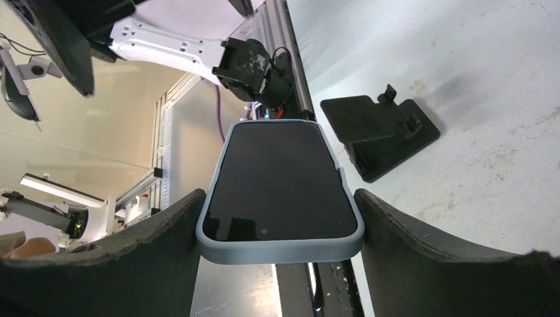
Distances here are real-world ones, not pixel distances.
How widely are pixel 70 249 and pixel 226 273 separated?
0.670m

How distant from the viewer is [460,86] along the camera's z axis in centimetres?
35.1

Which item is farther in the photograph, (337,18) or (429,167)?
(337,18)

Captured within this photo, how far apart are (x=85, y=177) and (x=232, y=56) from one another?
1703 mm

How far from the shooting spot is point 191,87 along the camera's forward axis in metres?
0.857

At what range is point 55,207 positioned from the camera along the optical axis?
91.5 centimetres

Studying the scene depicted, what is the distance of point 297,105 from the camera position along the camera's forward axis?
52.5cm

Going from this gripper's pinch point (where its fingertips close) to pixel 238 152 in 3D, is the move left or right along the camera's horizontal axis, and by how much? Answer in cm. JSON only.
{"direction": "left", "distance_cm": 2.6}

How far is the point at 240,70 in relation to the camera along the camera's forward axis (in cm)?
45.0

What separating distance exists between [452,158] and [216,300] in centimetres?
46.3

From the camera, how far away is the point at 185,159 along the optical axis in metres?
0.758

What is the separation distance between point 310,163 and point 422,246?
0.094 meters

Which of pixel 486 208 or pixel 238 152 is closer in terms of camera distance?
pixel 238 152

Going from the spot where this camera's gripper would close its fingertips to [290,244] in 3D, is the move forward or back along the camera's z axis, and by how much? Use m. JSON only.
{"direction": "back", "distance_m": 0.036}

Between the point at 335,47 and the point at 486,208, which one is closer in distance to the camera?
the point at 486,208

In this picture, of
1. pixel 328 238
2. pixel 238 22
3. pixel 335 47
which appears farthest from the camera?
pixel 238 22

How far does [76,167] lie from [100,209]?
36.84 inches

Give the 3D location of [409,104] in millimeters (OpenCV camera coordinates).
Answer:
(170, -73, 379)

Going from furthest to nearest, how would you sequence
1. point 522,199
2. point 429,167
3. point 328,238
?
point 429,167 > point 522,199 > point 328,238

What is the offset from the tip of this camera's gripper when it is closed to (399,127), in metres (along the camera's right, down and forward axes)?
(0.138, -0.054, 0.181)

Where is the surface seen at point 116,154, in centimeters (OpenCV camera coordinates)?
(-98.4, -2.4, 167.5)

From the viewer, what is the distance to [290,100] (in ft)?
1.762

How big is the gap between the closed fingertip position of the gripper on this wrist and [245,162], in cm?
3.0

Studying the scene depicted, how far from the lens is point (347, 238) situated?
116mm

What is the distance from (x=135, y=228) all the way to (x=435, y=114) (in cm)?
37.2

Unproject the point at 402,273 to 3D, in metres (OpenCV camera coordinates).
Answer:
(0.036, 0.035, 0.086)

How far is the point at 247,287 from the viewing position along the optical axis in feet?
1.606
